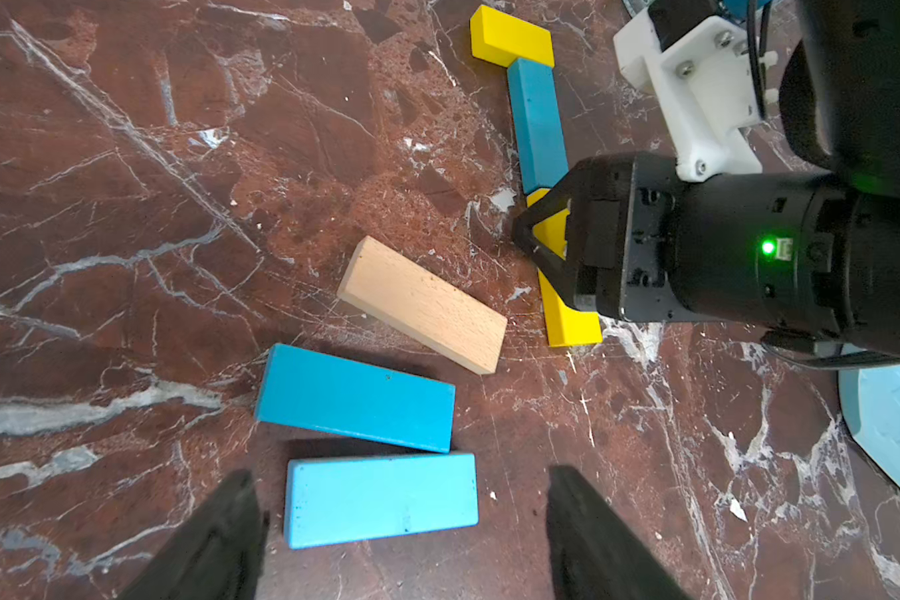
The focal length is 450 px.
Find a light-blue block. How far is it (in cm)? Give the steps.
Location: (389, 496)
Edge pixels: (286, 505), (477, 496)
Span in the image = √((477 − 286)² + (505 − 496)²) = 191 px
Real span ≈ 8.7 cm
Distance from the camera = focal length × real span / span in the image = 450 × 8.7 / 191 = 20.5 cm
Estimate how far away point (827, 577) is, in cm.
31.4
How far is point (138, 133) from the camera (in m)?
0.205
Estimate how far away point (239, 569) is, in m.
0.084
